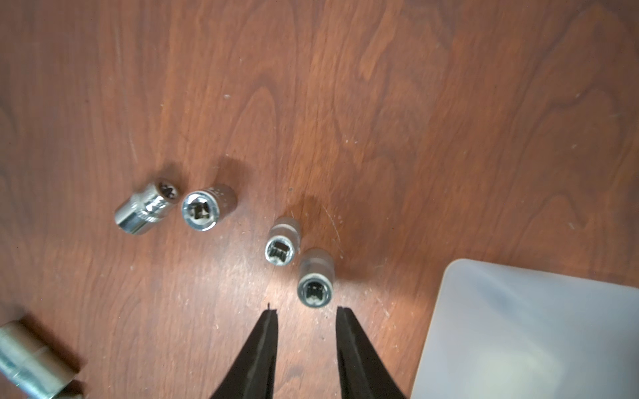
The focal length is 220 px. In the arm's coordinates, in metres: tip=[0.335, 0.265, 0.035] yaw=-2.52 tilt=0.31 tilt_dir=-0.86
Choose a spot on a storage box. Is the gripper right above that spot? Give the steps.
Storage box: pixel (518, 328)
Where the gripper would land: (311, 290)
Gap right in the picture ~ 0.110 m
Gap up in the picture ~ -0.017 m
Picture right, in the arm's axes = (cos(yaw), sin(yaw)) = (cos(-2.52), sin(-2.52)) = (-0.813, -0.582)
Picture up, in the arm's axes = (-sin(yaw), cos(yaw)) = (0.582, -0.813)
Move = gap right * picture right + gap up * picture up = 0.110 * (-0.813, -0.582) + (-0.017) * (0.582, -0.813) = (-0.099, -0.050) m
Target = tip + move = (0.335, 0.265) + (-0.099, -0.050) = (0.236, 0.215) m
Length of the move = sqrt((-0.099)**2 + (-0.050)**2) = 0.111 m
Lined up (within 0.02 m)? 0.111 >= 0.02, so no
